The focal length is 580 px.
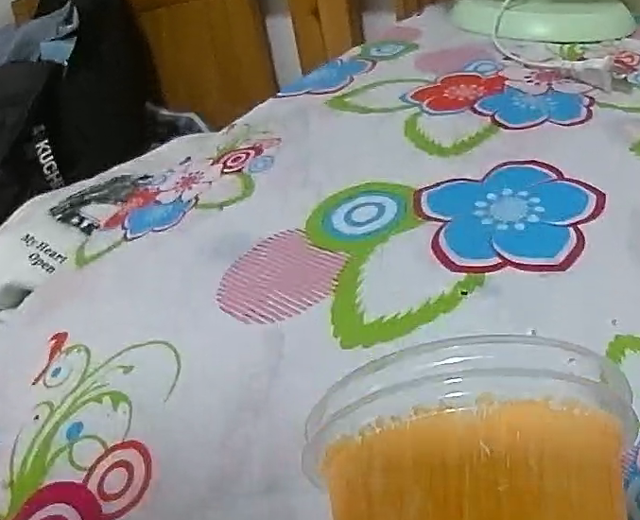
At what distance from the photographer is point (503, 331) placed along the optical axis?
0.199 metres

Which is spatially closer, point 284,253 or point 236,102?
point 284,253

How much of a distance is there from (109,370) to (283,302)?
0.080 metres

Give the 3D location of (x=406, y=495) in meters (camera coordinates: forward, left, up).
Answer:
(0.094, -0.014, -0.040)

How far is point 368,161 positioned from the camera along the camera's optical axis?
31.7 centimetres

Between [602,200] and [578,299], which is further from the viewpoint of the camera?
[602,200]

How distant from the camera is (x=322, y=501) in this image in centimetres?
16.3

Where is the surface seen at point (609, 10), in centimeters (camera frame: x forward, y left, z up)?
(46.0, -23.7, 24.8)

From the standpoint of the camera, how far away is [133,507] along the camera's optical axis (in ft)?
0.587

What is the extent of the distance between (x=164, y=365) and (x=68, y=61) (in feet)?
2.411

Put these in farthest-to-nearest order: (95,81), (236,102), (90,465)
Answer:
(236,102)
(95,81)
(90,465)

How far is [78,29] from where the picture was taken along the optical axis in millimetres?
775

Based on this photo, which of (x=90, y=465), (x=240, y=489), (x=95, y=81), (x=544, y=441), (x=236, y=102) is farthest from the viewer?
(x=236, y=102)

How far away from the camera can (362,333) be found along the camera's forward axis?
8.45 inches

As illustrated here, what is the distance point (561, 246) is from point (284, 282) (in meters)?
0.117

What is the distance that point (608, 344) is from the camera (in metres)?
0.184

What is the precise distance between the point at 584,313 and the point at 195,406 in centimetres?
14.8

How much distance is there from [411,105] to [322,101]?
0.219ft

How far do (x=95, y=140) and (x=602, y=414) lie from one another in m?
0.894

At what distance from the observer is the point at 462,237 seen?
0.248 meters

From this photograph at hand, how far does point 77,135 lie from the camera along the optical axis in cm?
83.9

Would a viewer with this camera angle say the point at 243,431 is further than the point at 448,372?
Yes

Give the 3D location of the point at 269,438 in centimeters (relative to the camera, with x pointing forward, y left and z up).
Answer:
(18.7, 1.8, -5.8)
